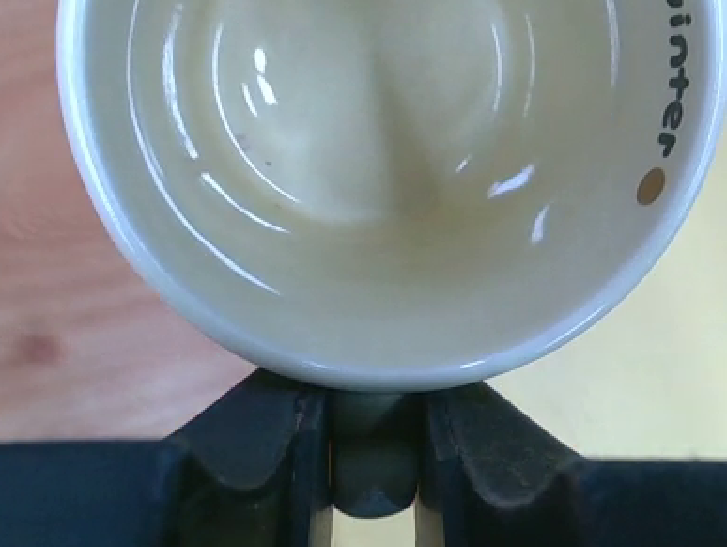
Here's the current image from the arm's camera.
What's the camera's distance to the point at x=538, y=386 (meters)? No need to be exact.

0.27 meters.

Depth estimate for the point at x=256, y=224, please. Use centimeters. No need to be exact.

13 centimeters.

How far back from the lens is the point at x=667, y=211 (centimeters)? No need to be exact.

9 centimeters.

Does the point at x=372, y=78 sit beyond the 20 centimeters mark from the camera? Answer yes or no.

No.

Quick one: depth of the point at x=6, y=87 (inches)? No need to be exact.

11 inches.

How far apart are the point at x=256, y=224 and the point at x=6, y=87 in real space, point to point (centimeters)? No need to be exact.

19 centimeters.

